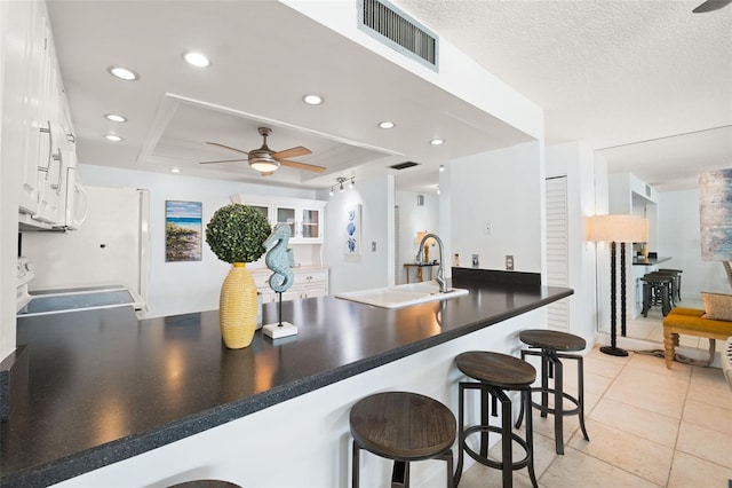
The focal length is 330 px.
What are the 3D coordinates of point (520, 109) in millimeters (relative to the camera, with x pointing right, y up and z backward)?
(1145, 993, -2426)

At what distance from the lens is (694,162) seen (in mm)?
3576

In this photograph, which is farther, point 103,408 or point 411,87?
point 411,87

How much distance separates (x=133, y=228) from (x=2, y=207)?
99.2 inches

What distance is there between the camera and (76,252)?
2.69m

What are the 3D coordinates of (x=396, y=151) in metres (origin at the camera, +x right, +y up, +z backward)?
(0.29, 0.89, -3.17)

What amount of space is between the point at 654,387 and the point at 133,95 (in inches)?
177

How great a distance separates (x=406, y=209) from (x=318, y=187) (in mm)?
2150

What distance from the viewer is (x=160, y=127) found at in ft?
7.98

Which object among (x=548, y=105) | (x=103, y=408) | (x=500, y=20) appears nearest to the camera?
(x=103, y=408)

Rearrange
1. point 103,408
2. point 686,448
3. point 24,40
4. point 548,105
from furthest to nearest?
point 548,105
point 686,448
point 24,40
point 103,408

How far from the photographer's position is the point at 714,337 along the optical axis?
2957 millimetres

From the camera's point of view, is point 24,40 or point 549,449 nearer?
point 24,40

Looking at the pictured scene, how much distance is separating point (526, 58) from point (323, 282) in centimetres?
422

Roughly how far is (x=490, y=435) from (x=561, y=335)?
799 millimetres

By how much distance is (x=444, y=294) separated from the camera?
2.10 meters

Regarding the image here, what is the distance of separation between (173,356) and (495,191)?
2.76 metres

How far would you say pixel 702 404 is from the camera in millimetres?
2553

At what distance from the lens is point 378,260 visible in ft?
15.4

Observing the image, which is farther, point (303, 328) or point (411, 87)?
point (411, 87)

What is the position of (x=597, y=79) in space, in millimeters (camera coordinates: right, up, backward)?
(1532, 1086, -2172)

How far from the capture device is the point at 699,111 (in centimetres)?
273

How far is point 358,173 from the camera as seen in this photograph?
4.30 meters
